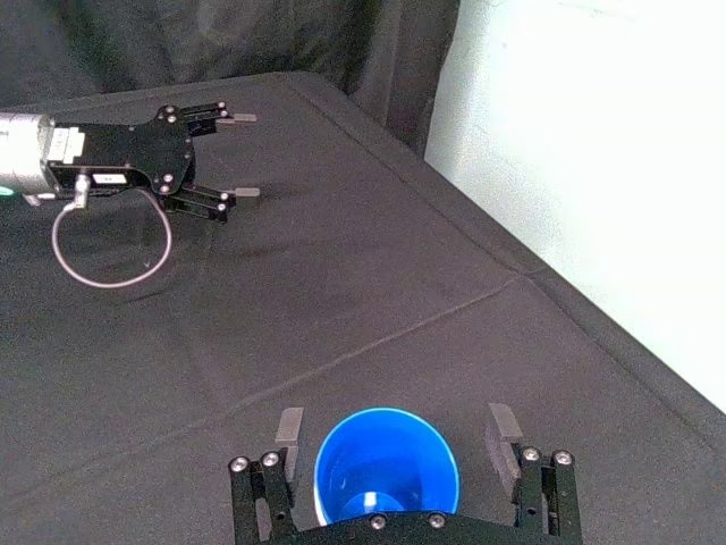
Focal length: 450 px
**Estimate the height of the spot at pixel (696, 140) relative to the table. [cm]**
It's 6.9cm up.

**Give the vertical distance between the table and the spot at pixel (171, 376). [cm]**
It's 0.0cm up.

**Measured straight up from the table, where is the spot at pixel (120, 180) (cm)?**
Its height is 10.7cm.

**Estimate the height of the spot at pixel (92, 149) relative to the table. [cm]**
Its height is 12.7cm.

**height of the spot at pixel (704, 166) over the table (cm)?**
Its height is 4.7cm.

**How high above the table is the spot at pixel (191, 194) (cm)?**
It's 10.2cm up.

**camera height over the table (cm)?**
It's 30.0cm up.

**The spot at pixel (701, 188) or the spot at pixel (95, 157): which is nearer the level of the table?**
It's the spot at pixel (701, 188).

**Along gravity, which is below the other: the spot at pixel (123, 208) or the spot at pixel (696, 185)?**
The spot at pixel (123, 208) is lower.

